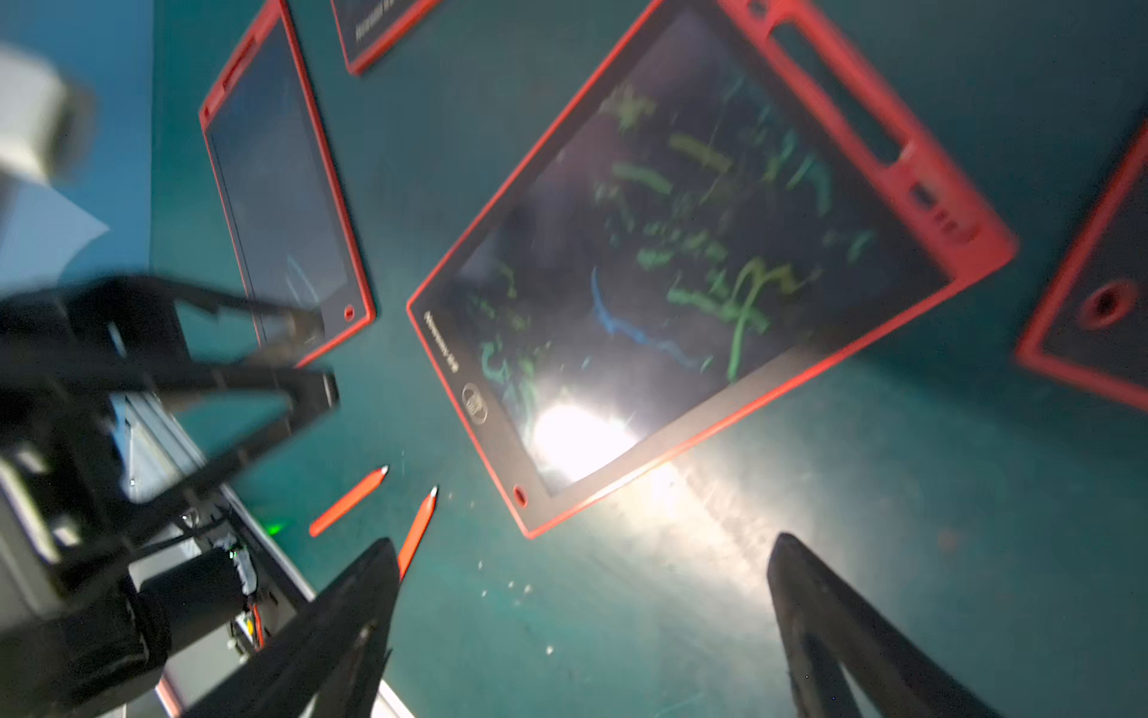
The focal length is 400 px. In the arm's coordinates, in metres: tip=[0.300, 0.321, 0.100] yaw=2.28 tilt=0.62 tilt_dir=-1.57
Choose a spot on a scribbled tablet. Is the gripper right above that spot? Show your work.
Scribbled tablet: at (683, 261)
Where the gripper would land: (684, 454)
Error right in the image ~ -0.002 m
Error up in the image ~ 0.076 m
Image right, in the arm's axes = (cos(yaw), sin(yaw)) = (cos(2.28), sin(2.28)) = (-0.651, 0.759)
Image up, in the arm's axes = (-sin(yaw), cos(yaw)) = (-0.759, -0.651)
Move = error right * image right + error up * image up = -0.002 * (-0.651, 0.759) + 0.076 * (-0.759, -0.651) = (-0.056, -0.051) m
New position = tip + move = (0.300, 0.321) + (-0.056, -0.051) = (0.244, 0.270) m
Distance to move = sqrt((-0.056)**2 + (-0.051)**2) = 0.076 m
Lined up (within 0.02 m)? 0.076 >= 0.02, so no
